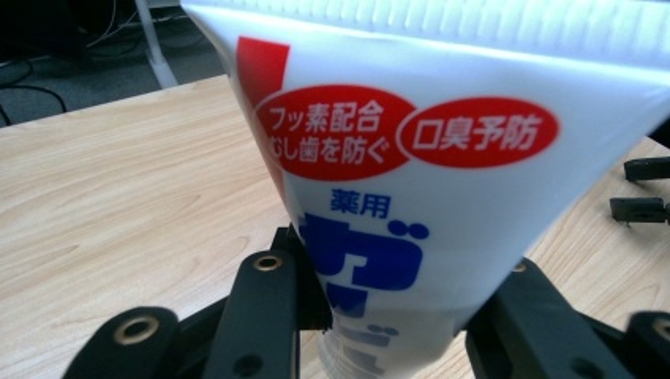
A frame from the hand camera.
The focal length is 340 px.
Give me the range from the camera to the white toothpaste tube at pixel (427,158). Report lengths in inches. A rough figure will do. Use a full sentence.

The z-distance from the camera to the white toothpaste tube at pixel (427,158) is 2 inches.

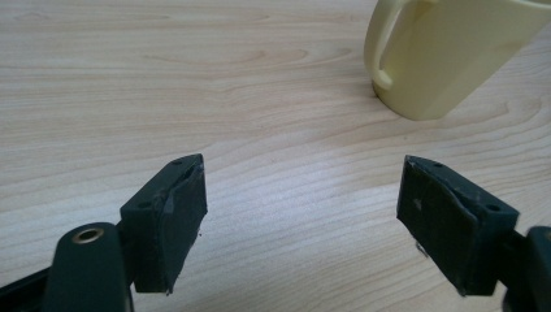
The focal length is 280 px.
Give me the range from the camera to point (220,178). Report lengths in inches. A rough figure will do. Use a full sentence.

The z-distance from the camera to point (220,178) is 7 inches.

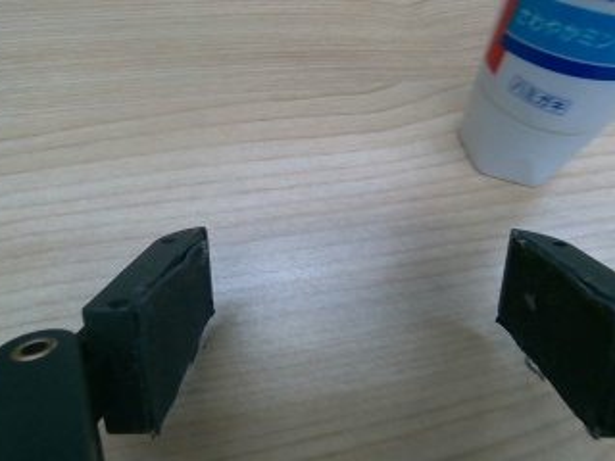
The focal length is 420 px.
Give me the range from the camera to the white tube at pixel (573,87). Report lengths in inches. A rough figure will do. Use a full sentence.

The z-distance from the camera to the white tube at pixel (573,87) is 4 inches.

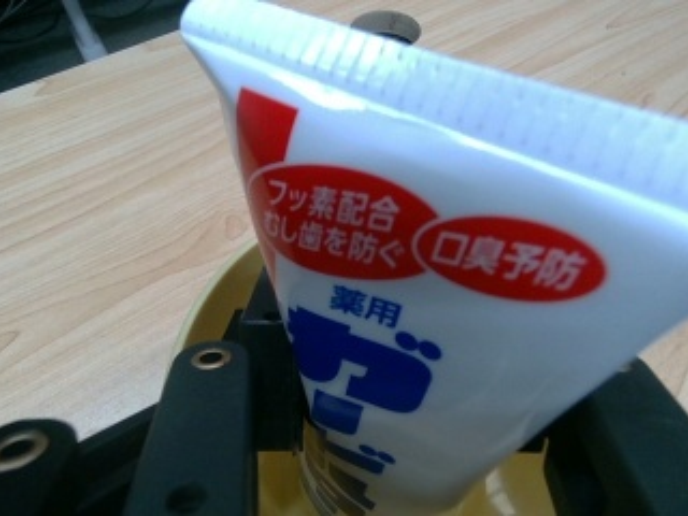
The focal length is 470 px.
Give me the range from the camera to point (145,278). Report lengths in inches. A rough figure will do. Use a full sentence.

The z-distance from the camera to point (145,278) is 8 inches.

